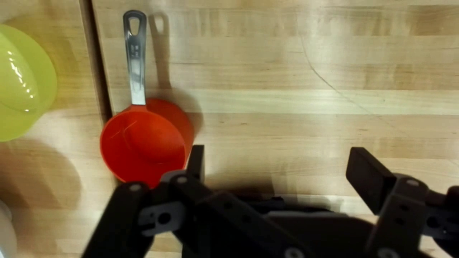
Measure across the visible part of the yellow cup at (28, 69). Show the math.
Physical size ≈ 9.4 cm
Edges: (28, 36), (28, 129)
Size in the image = 129 − 36 = 93 px
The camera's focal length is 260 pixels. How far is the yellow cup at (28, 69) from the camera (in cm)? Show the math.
Distance from the camera = focal length × physical size ÷ size in the image = 260 × 9.4 ÷ 93 = 26.3 cm
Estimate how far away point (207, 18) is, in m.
0.254
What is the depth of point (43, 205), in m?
0.356
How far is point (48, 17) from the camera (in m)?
0.261
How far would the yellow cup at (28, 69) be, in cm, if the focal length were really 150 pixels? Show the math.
Distance from the camera = focal length × physical size ÷ size in the image = 150 × 9.4 ÷ 93 = 15.2 cm
